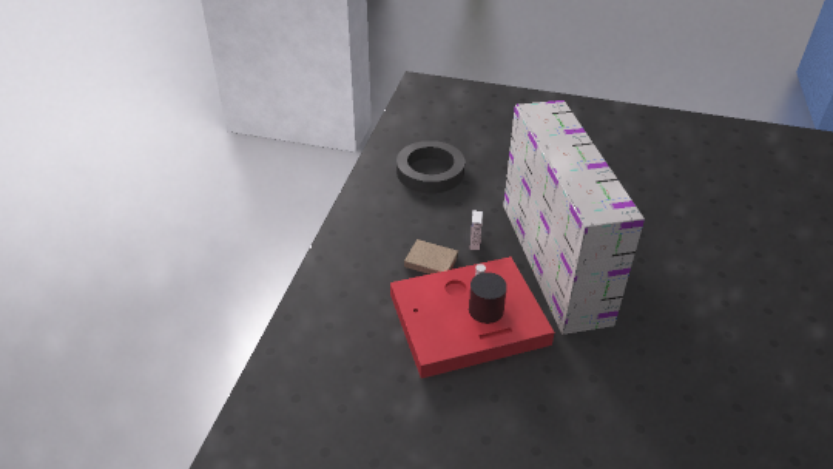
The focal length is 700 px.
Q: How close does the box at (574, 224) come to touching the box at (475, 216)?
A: About 0.055 meters.
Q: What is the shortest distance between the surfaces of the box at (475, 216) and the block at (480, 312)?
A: About 0.047 meters.
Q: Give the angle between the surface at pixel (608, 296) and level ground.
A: About 90°.
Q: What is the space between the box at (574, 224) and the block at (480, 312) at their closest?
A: About 0.019 meters.
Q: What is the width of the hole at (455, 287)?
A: About 0.029 meters.
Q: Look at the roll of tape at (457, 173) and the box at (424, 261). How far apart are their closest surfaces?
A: About 0.120 meters.
